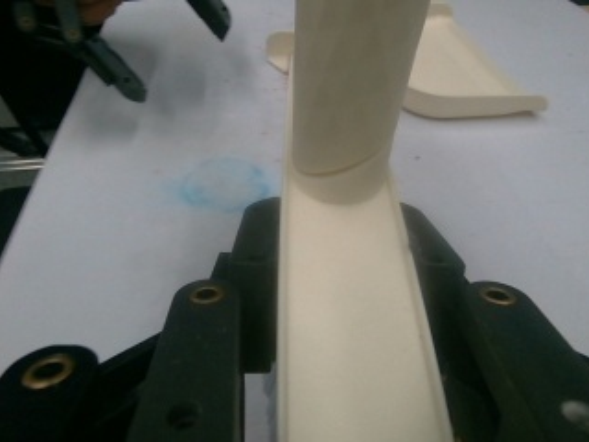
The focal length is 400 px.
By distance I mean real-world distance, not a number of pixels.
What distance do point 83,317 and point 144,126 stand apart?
139 mm

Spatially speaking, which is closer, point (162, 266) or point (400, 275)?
point (400, 275)

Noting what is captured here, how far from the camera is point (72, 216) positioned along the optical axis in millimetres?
204

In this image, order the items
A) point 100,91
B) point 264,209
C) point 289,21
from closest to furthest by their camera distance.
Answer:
1. point 264,209
2. point 100,91
3. point 289,21

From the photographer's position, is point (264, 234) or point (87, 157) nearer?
point (264, 234)

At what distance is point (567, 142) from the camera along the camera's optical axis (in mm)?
257

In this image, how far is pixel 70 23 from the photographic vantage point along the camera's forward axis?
21.9cm

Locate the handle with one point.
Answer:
[354,83]

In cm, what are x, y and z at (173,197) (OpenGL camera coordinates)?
(-6.4, 1.2, -21.5)

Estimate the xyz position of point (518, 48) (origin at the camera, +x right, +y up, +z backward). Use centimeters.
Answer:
(19.9, 15.3, -35.2)

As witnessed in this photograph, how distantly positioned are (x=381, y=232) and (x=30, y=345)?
14.8 centimetres

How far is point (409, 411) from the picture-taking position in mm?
64

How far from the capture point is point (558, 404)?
0.049m

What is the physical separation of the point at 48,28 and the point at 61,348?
0.745 feet

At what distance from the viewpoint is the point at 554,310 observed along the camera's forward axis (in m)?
0.172

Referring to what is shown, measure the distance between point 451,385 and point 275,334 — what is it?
3.4 cm

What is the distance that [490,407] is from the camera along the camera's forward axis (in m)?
0.061

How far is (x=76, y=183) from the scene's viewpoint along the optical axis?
22.1 centimetres
